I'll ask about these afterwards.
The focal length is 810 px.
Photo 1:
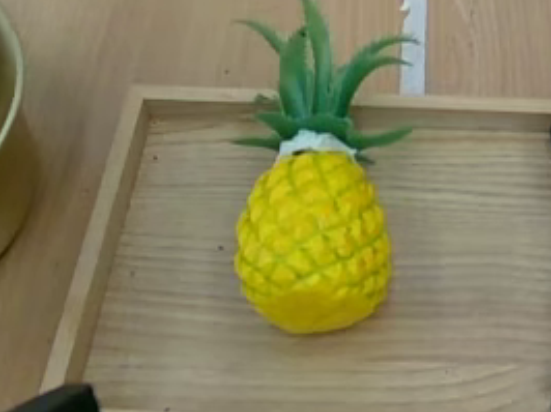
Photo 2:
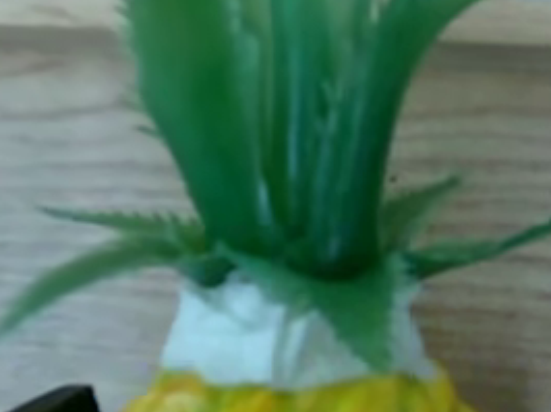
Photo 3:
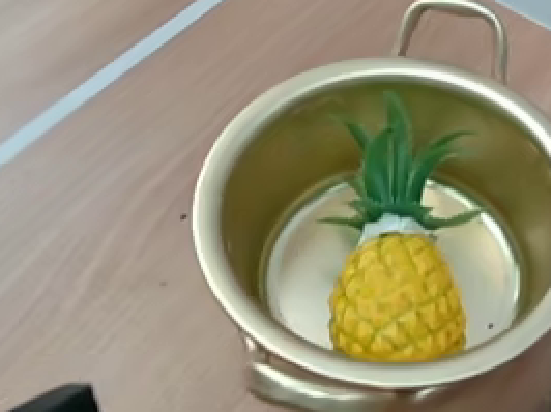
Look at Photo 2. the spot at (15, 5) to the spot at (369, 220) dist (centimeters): 8.0
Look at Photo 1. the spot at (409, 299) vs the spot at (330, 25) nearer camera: spot at (409, 299)
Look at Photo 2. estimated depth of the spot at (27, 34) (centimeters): 14.8
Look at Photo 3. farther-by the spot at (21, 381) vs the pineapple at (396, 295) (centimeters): 6.4
